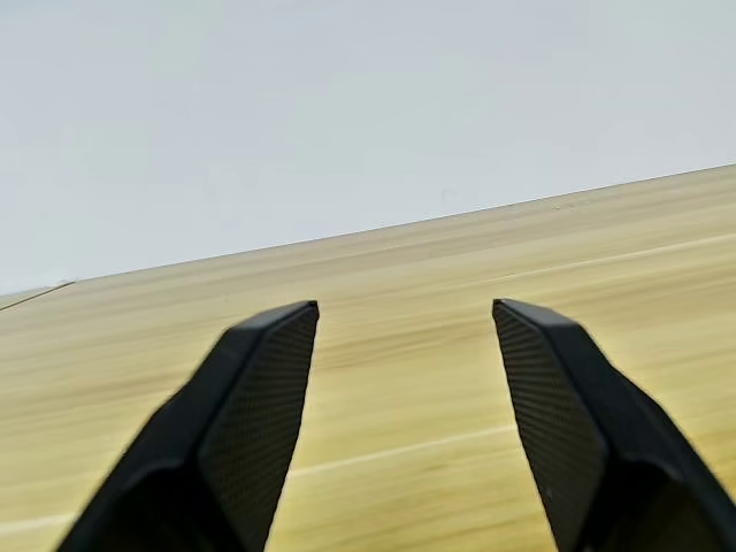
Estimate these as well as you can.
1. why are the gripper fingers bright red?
they're not red, they're black
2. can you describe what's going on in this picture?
two dark gripper fingers with ridged inner faces reach in from the bottom, open with nothing between them. behind them is a light wood-grain surface, with a plain pale wall or backdrop above it. no other objects stand out.
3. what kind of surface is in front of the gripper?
a light wood-grain surface
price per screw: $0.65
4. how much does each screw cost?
each screw costs $0.65.
5. distance from pixel (366, 146) to the pale wall near (344, 102)? Roughly is fine.
~67 mm
6. Camera-wise, pixel (346, 368) or pixel (289, 28), which is closer?
It's pixel (346, 368).
7. Depth reading at the pale wall near (344, 102)? Roughly is fine.
512 mm from the camera.
